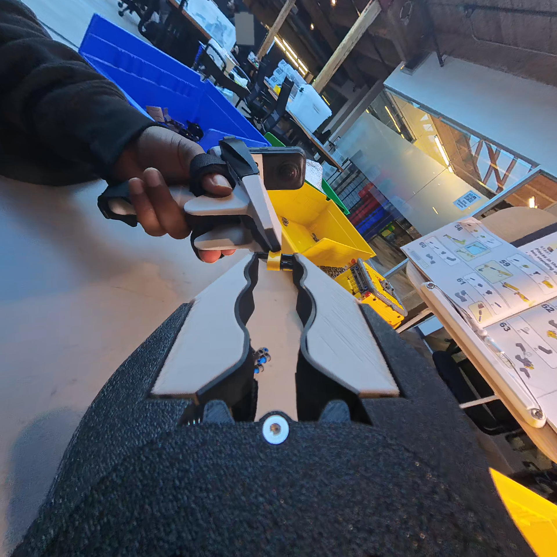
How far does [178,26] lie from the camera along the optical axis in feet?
6.783

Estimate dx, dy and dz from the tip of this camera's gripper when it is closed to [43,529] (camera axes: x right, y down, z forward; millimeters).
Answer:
(-42, 59, -111)

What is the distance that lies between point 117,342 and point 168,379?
154mm

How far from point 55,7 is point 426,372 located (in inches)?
142.84

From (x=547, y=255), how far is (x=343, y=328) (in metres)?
0.470

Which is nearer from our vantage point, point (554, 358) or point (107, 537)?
point (107, 537)

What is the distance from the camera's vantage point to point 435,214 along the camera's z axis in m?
3.971

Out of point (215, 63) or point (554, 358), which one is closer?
point (554, 358)

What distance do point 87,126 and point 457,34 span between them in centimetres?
623.3

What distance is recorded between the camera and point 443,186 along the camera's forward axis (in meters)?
3.985

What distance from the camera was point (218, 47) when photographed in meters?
1.683

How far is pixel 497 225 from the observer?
0.400m

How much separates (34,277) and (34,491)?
0.136m

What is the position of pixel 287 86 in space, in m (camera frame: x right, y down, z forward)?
(0.110, -2.383, 2.906)

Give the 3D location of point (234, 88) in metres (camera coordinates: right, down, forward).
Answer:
(-0.350, -1.503, 1.847)

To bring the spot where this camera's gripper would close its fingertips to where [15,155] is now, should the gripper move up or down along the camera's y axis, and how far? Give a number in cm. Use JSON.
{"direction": "up", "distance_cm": 9.5}

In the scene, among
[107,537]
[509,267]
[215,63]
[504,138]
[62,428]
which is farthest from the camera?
[504,138]

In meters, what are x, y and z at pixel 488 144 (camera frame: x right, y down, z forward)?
(3.262, -2.082, 3.626)

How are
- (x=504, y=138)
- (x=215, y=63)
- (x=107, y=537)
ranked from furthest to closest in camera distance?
(x=504, y=138)
(x=215, y=63)
(x=107, y=537)

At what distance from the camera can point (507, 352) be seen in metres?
0.317

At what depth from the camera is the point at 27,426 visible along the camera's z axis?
0.129 m

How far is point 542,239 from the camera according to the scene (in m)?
0.363

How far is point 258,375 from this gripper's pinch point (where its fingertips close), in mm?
159

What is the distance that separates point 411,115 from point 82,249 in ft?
20.286

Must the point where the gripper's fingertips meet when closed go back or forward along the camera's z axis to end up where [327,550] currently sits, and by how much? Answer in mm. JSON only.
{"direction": "back", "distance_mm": 116}

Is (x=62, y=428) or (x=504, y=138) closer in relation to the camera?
(x=62, y=428)

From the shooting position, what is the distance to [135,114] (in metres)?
0.216
